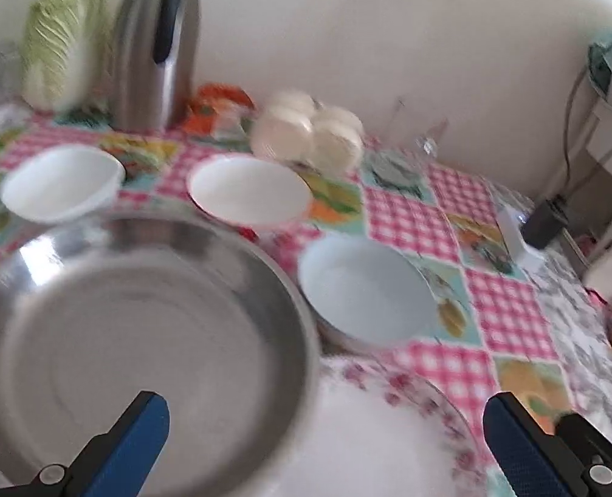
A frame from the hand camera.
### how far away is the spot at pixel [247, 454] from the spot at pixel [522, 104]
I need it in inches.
~29.2 in

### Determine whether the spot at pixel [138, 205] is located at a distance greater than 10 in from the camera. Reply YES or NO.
YES

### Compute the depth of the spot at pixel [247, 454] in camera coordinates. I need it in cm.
~18.0 cm

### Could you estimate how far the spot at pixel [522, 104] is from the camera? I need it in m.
~0.606 m

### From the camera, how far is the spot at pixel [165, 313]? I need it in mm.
~245 mm

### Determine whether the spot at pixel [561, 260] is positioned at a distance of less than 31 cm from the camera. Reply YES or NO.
NO

